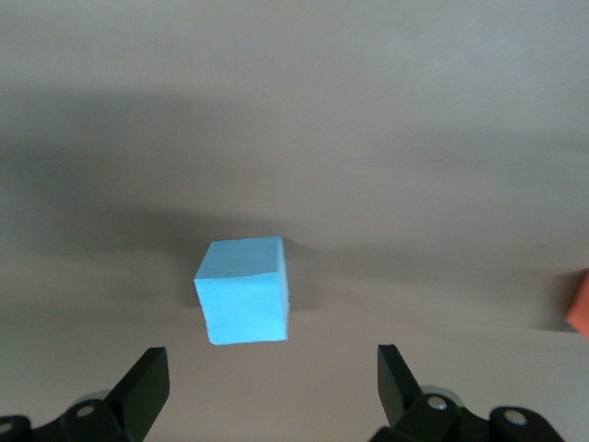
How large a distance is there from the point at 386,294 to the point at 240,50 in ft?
0.78

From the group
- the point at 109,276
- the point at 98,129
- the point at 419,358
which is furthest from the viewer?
the point at 419,358

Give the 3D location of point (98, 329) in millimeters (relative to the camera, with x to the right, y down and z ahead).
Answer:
(-190, 103, 340)

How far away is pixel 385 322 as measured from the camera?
0.34 m

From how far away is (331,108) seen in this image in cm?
26.5

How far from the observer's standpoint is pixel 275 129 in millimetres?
271

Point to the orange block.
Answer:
(580, 304)

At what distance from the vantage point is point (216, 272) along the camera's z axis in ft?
0.82

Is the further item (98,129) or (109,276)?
(109,276)

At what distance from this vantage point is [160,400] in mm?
141

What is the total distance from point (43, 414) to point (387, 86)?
478mm

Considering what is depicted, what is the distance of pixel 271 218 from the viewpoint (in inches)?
11.78

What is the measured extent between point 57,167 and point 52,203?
3.2 cm

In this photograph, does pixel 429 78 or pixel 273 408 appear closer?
pixel 429 78

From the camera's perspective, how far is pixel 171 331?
1.132 feet

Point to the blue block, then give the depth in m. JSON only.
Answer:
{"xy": [242, 291], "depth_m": 0.243}

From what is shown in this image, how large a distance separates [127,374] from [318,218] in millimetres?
200

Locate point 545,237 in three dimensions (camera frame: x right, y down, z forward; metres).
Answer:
(0.215, 0.013, 0.305)

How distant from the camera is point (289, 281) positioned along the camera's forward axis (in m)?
0.32
